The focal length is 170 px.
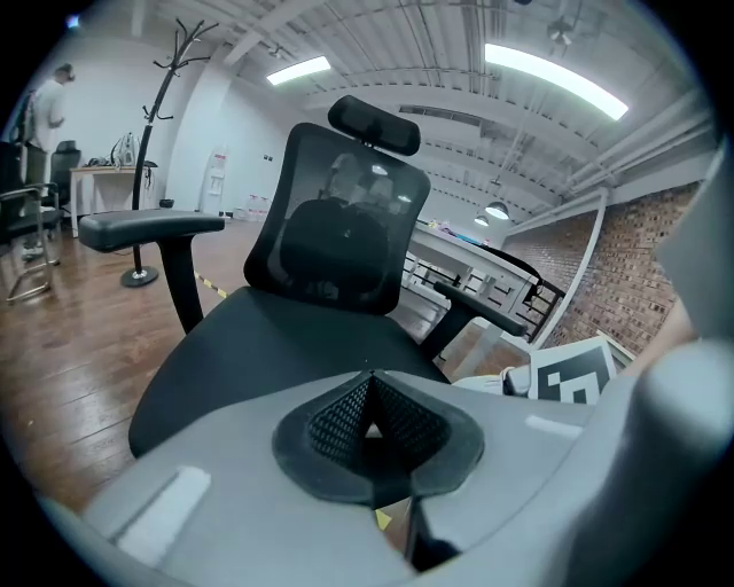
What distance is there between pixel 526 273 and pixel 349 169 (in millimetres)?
699

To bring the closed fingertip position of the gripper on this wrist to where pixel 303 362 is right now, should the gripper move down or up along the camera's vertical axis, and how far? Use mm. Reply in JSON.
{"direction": "down", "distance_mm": 72}

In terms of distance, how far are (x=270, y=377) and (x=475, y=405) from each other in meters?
0.254

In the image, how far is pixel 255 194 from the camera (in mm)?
2904

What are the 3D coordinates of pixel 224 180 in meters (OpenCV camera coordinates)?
(-2.577, -1.946, 2.254)

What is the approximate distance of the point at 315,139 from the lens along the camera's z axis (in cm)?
44.7

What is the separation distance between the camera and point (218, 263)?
1.284 meters

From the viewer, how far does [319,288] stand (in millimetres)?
510

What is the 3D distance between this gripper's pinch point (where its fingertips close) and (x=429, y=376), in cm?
27.9

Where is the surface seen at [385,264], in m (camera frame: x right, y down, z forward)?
(0.057, -0.079, 0.550)

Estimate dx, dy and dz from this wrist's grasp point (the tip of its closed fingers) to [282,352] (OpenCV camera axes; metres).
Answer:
(-0.154, 0.056, 0.159)

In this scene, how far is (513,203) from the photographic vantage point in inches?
149.03

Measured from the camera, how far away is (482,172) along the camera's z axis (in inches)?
117.58

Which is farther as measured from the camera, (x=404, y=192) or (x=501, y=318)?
(x=404, y=192)

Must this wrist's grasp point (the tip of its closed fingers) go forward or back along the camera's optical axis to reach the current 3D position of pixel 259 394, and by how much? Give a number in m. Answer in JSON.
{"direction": "forward", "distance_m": 0.071}

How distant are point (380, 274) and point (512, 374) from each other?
1.527ft

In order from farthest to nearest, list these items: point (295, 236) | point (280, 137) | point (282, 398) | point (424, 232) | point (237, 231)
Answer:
point (280, 137), point (237, 231), point (424, 232), point (295, 236), point (282, 398)

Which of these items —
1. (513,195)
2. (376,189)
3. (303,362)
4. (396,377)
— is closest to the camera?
(396,377)

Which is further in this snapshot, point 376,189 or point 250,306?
point 376,189

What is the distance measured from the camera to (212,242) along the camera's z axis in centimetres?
158.7

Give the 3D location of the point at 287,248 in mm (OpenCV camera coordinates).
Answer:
(-222, -112, 443)

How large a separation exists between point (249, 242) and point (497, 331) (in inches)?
104.13

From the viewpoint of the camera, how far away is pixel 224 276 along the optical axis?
1.147 m

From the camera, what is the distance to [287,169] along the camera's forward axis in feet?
1.389

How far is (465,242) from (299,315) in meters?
0.594

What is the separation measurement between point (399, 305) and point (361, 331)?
1.492 metres

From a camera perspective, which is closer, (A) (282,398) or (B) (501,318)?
(A) (282,398)
